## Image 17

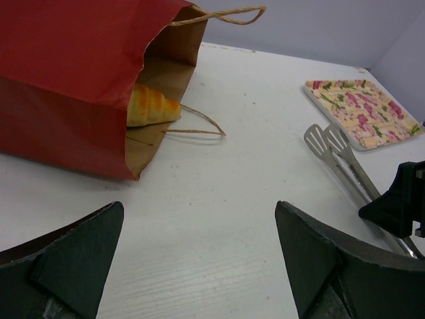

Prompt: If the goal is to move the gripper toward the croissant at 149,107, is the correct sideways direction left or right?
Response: left

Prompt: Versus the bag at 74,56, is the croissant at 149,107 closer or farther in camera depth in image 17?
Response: farther

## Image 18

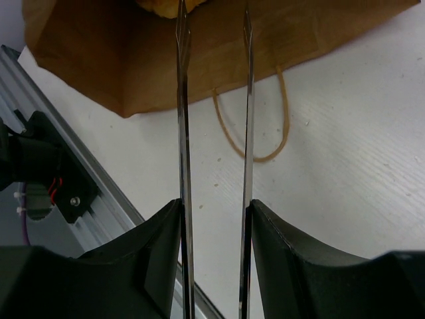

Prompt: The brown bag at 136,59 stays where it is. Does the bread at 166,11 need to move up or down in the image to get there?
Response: down

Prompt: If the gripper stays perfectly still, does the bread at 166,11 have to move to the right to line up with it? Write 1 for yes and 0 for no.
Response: 1

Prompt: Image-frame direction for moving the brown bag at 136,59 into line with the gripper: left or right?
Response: right

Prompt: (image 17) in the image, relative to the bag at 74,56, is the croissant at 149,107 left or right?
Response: right

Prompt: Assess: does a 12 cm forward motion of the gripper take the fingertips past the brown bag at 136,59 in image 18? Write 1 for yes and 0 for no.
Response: 0

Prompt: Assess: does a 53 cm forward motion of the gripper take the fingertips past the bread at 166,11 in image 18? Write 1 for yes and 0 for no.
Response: 1

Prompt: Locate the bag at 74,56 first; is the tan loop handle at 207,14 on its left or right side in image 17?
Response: right

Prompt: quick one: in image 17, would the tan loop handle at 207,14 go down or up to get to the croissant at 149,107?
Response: down

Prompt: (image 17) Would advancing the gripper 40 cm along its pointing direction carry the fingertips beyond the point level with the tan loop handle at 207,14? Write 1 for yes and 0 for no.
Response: 1

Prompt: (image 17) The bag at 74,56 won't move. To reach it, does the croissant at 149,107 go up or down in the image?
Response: up

